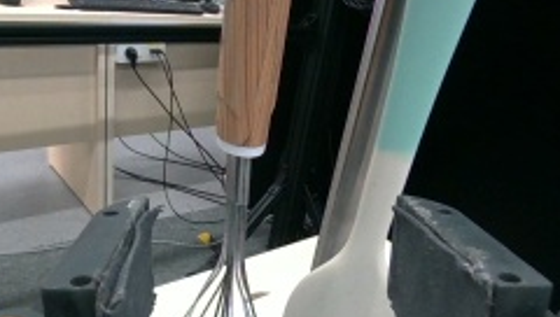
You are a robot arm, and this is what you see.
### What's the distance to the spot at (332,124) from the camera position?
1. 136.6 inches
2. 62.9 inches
2. 62.9 inches

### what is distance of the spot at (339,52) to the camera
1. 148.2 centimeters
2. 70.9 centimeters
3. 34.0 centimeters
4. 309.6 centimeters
1. 148.2 centimeters

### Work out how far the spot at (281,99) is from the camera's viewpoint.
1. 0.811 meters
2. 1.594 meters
2. 1.594 meters

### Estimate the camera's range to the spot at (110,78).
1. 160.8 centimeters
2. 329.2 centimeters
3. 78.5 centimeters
1. 160.8 centimeters

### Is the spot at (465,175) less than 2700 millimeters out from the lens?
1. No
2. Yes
2. Yes

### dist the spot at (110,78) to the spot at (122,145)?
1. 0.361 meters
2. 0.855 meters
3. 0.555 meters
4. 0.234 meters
2. 0.855 meters

